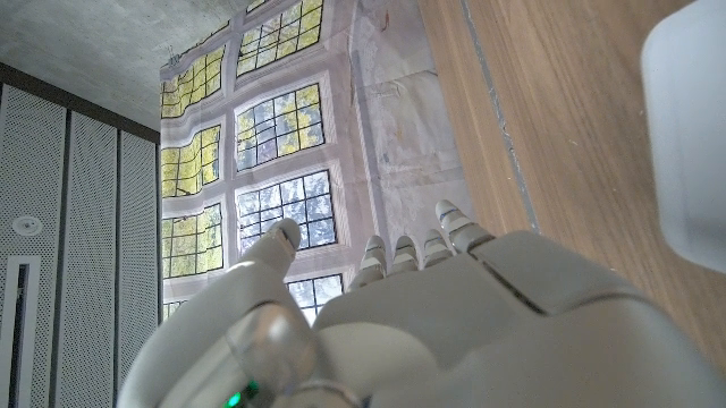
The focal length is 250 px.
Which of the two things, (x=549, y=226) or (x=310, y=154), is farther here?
(x=310, y=154)

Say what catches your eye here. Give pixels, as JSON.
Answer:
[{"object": "white box", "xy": [686, 136]}]

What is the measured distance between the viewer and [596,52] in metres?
0.143

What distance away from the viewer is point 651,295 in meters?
0.142

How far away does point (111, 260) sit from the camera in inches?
46.53

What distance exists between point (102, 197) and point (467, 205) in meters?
1.611

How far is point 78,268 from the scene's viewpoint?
1.082 metres

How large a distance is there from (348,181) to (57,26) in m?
1.280

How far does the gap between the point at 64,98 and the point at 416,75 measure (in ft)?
5.325

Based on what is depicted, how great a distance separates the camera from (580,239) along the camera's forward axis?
0.638 feet

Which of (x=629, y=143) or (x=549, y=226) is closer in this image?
(x=629, y=143)

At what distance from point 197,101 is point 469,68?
33.28 inches

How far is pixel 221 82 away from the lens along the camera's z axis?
79.9 centimetres

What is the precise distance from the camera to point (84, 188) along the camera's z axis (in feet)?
3.820

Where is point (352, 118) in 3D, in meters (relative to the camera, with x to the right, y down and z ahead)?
(-0.013, -0.210, 0.625)

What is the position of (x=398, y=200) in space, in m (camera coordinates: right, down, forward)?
(0.092, -0.022, 0.564)

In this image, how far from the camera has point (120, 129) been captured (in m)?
1.354

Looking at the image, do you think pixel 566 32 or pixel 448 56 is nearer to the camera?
pixel 566 32
